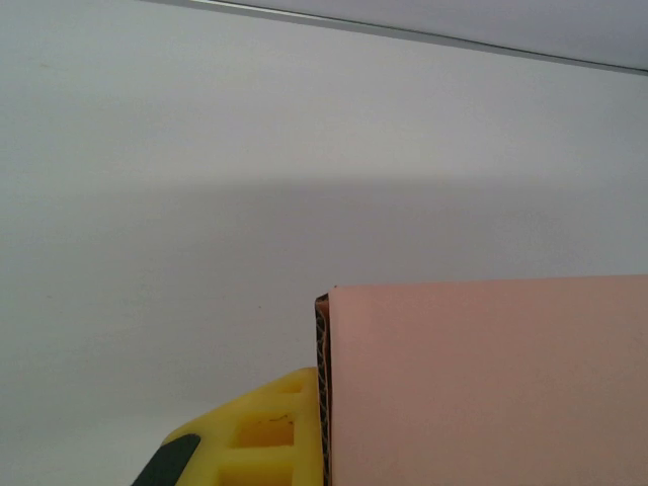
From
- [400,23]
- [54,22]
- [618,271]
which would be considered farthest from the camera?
[400,23]

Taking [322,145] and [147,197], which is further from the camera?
[322,145]

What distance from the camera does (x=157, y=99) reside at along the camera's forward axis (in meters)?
0.283

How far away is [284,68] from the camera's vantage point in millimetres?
343

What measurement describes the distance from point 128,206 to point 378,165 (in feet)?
0.606

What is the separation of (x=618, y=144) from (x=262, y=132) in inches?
16.58

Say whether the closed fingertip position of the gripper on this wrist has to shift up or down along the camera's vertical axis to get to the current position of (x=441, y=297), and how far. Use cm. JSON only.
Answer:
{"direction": "up", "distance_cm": 2.4}

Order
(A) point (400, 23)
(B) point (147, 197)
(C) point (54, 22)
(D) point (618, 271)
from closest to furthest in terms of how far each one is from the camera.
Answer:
(B) point (147, 197)
(C) point (54, 22)
(D) point (618, 271)
(A) point (400, 23)

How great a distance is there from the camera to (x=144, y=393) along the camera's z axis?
0.189 m

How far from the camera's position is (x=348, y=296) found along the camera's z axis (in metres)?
0.077

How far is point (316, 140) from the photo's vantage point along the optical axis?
311 millimetres

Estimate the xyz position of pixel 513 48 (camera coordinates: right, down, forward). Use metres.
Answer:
(0.246, -0.249, 0.502)

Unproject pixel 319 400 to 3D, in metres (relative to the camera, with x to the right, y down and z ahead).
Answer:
(0.000, 0.029, 0.073)

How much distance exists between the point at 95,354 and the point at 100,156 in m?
0.125

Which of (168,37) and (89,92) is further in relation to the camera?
(168,37)

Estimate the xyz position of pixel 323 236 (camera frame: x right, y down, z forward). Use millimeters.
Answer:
(2, -4, 267)

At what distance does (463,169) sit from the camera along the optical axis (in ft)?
1.139

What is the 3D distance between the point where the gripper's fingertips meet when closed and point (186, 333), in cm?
13.7

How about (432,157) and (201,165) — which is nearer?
(201,165)

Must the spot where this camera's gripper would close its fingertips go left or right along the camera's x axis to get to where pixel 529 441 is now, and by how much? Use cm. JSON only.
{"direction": "right", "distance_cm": 2.9}

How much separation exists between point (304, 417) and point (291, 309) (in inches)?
6.50

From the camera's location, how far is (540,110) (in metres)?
0.440

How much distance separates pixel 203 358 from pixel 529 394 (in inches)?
6.83

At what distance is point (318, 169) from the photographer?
11.64 inches

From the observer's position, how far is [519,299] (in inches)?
3.01

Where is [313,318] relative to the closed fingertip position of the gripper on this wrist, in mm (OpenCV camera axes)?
(-6, 10, 142)

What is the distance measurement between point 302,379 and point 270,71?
1.012 feet
